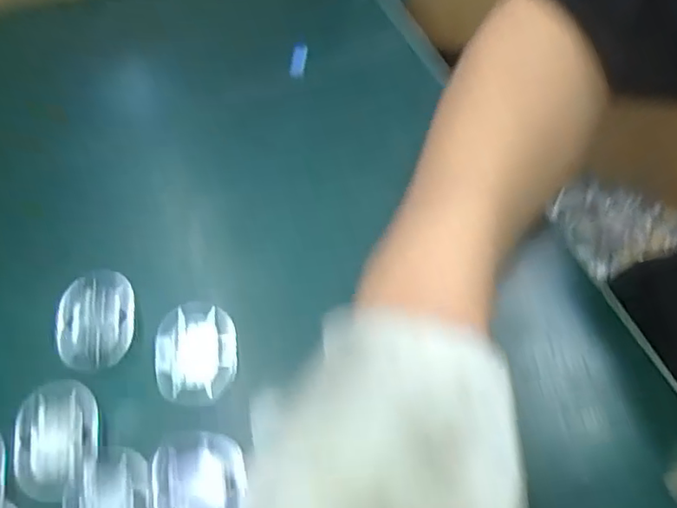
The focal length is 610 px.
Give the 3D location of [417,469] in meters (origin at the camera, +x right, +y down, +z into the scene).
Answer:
(0.021, 0.057, 0.161)

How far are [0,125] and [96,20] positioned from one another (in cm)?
12.6

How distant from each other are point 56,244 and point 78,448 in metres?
0.325

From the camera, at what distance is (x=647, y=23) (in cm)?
27.3

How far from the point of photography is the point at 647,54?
0.915ft

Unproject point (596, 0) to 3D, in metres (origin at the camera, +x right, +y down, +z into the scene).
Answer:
(0.123, -0.120, 0.289)

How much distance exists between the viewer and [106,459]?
27.5cm

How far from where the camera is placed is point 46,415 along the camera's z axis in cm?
28.2

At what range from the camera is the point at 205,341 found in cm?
29.8

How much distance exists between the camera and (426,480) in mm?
160

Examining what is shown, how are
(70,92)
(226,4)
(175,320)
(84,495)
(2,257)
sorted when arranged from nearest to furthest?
1. (84,495)
2. (175,320)
3. (226,4)
4. (70,92)
5. (2,257)

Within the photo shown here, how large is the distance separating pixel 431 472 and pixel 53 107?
0.451m

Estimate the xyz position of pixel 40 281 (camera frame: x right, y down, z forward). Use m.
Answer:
(-0.273, 0.025, 0.557)

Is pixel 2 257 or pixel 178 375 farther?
pixel 2 257

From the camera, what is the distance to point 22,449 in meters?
0.275

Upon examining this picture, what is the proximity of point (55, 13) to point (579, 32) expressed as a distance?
0.348 meters

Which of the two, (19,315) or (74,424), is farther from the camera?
(19,315)

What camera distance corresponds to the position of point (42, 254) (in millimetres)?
551

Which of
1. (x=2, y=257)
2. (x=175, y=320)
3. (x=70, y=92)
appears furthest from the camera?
(x=2, y=257)

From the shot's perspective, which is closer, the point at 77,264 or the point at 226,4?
the point at 226,4

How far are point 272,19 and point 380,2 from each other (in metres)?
0.079

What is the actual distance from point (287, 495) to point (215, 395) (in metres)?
0.128

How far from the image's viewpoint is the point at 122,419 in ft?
0.954
